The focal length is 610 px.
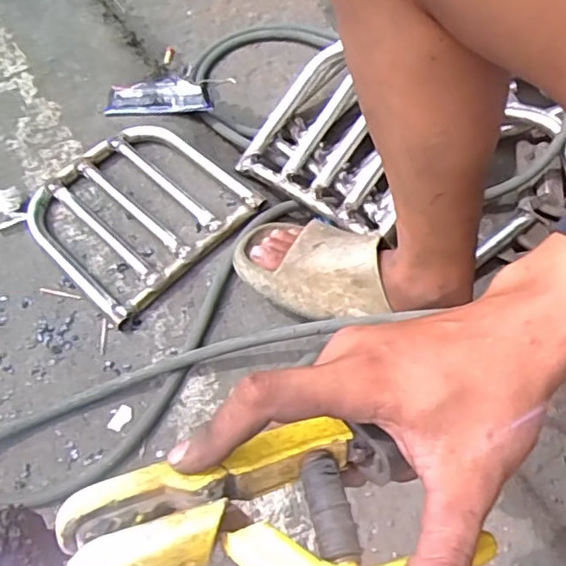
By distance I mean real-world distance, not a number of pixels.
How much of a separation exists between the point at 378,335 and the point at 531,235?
581 mm

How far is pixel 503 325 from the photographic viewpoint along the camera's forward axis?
263 mm

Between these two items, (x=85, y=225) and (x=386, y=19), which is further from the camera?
(x=85, y=225)

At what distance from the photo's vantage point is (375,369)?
0.252m

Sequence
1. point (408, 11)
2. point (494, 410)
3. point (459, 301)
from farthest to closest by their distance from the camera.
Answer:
point (459, 301)
point (408, 11)
point (494, 410)

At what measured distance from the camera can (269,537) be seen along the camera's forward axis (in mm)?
241

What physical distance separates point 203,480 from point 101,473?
1.382ft

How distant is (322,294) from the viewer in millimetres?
666

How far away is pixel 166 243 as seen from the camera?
75.8cm

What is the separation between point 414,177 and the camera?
49.5 centimetres

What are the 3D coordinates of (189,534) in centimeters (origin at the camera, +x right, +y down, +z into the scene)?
(-3.5, 9.4, 22.8)

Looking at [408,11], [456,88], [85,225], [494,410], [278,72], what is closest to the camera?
[494,410]

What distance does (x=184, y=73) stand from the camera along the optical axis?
3.298 ft

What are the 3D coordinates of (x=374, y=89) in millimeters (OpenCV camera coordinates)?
(68, -143, 448)

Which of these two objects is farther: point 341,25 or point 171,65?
point 171,65

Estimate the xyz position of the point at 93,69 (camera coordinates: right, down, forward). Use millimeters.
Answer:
(-296, -334, 952)

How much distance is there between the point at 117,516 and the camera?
0.239 m

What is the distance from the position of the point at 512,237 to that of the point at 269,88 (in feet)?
1.502

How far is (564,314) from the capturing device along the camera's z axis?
258mm

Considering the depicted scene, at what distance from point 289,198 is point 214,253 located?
13.4 cm

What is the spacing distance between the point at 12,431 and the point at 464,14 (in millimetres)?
589

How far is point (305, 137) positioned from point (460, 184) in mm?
372

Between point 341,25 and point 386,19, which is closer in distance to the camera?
point 386,19
